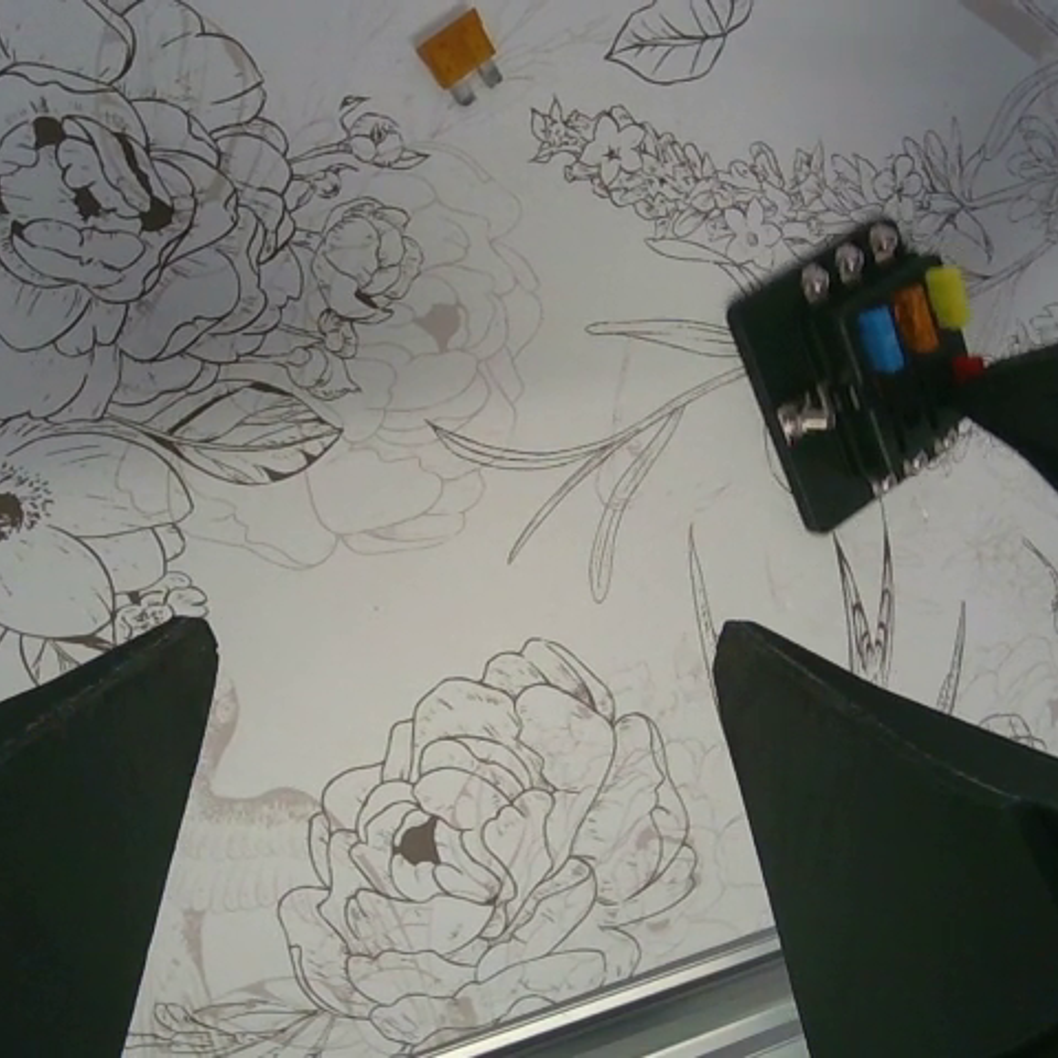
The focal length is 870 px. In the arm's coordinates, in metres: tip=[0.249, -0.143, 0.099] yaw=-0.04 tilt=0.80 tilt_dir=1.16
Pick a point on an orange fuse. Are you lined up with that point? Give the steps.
Orange fuse: pixel (459, 54)
Spot straight below the gripper: (328, 549)
Offset right in the picture ≈ 0.037 m
Offset up in the picture ≈ 0.132 m
Picture right, in the arm's axes = (cos(yaw), sin(yaw)) = (cos(-0.04), sin(-0.04)) = (0.999, -0.040)
Picture up, in the arm's axes = (-sin(yaw), cos(yaw)) = (0.040, 0.999)
Move = offset right × picture right + offset up × picture up = 0.037 × (0.999, -0.040) + 0.132 × (0.040, 0.999) = (0.042, 0.130) m
Goal = tip + move = (0.249, -0.143) + (0.042, 0.130) = (0.291, -0.013) m
Length of the move = √(0.042² + 0.130²) = 0.137 m
Lined up (within 0.02 m)? 0.137 ≥ 0.02, so no
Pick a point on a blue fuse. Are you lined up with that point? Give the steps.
Blue fuse: pixel (876, 325)
Spot straight below the gripper: (328, 549)
Offset right in the picture ≈ 0.166 m
Offset up in the picture ≈ 0.064 m
Picture right, in the arm's axes = (cos(yaw), sin(yaw)) = (cos(-0.04), sin(-0.04)) = (0.999, -0.040)
Picture up, in the arm's axes = (-sin(yaw), cos(yaw)) = (0.040, 0.999)
Move = offset right × picture right + offset up × picture up = 0.166 × (0.999, -0.040) + 0.064 × (0.040, 0.999) = (0.168, 0.057) m
Goal = tip + move = (0.249, -0.143) + (0.168, 0.057) = (0.417, -0.086) m
Length of the move = √(0.168² + 0.057²) = 0.177 m
Lined up (within 0.02 m)? 0.177 ≥ 0.02, so no
